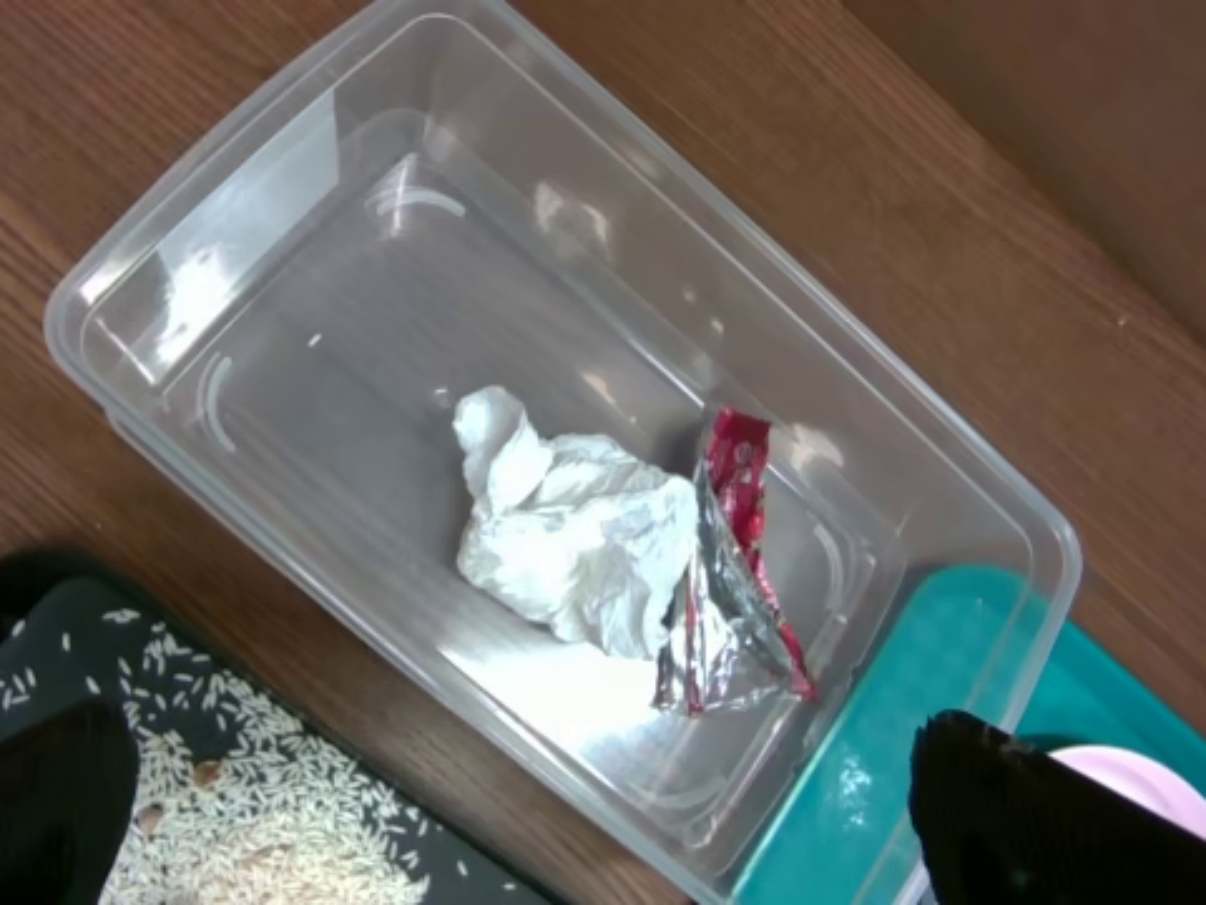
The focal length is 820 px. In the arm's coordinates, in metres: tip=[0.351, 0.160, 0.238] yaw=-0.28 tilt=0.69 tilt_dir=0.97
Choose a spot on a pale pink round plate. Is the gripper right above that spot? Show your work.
Pale pink round plate: pixel (1124, 770)
Spot straight below the gripper: (368, 652)
Offset right in the image ≈ 0.354 m
Offset up in the image ≈ -0.056 m
Image right, in the arm's axes = (cos(yaw), sin(yaw)) = (cos(-0.28), sin(-0.28)) = (0.961, -0.276)
Image up, in the arm's axes = (-sin(yaw), cos(yaw)) = (0.276, 0.961)
Move = offset right × image right + offset up × image up = 0.354 × (0.961, -0.276) + (-0.056) × (0.276, 0.961) = (0.325, -0.152) m
Goal = tip + move = (0.351, 0.160) + (0.325, -0.152) = (0.676, 0.008) m
Distance to move = √(0.325² + (-0.152)²) = 0.359 m
Lined up (within 0.02 m)? 0.359 ≥ 0.02, so no
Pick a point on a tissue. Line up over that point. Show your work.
Tissue: pixel (584, 516)
Spot straight below the gripper: (368, 652)
Offset right in the image ≈ 0.077 m
Offset up in the image ≈ 0.053 m
Image right, in the arm's axes = (cos(yaw), sin(yaw)) = (cos(-0.28), sin(-0.28)) = (0.961, -0.276)
Image up, in the arm's axes = (-sin(yaw), cos(yaw)) = (0.276, 0.961)
Move = offset right × image right + offset up × image up = 0.077 × (0.961, -0.276) + 0.053 × (0.276, 0.961) = (0.089, 0.030) m
Goal = tip + move = (0.351, 0.160) + (0.089, 0.030) = (0.440, 0.190) m
Distance to move = √(0.089² + 0.030²) = 0.094 m
Lined up to begin with (within 0.02 m)? 0.094 ≥ 0.02, so no
